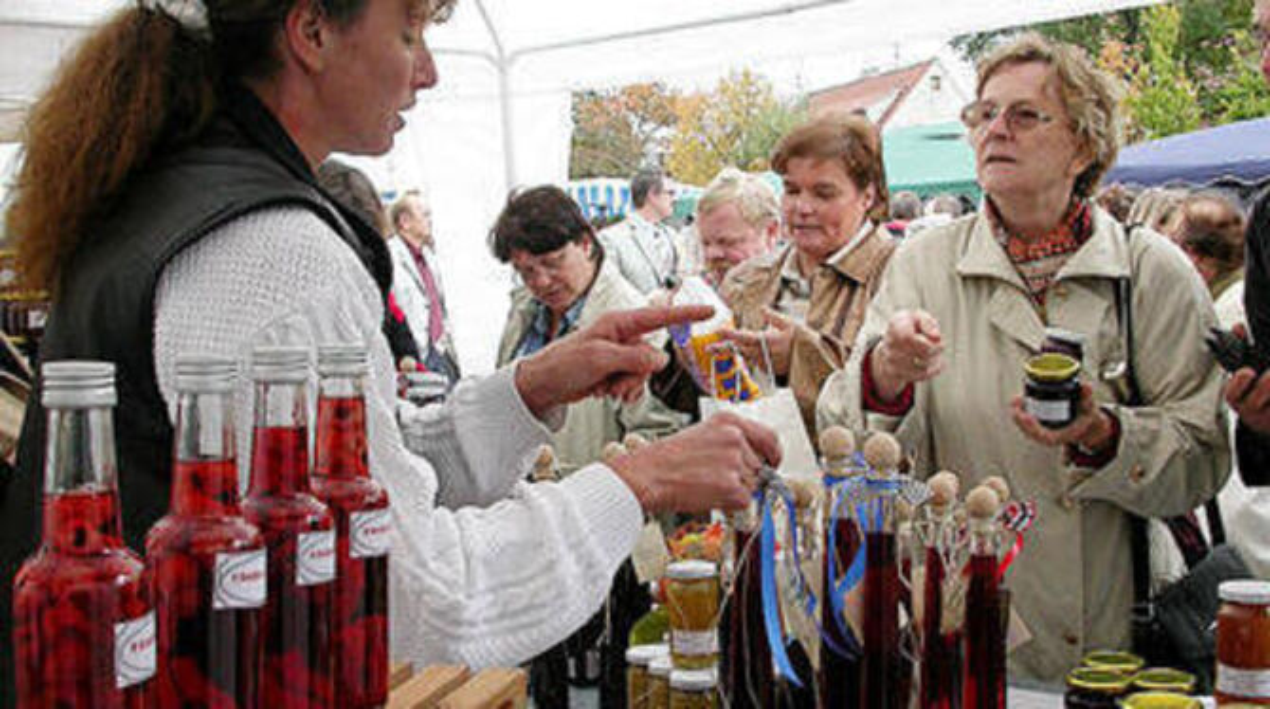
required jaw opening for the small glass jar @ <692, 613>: 0.05 m.
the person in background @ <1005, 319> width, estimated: 0.53 m.
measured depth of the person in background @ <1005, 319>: 2.60 m.
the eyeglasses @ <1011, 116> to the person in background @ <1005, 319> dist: 0.29 m.
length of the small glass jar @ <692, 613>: 0.11 m.
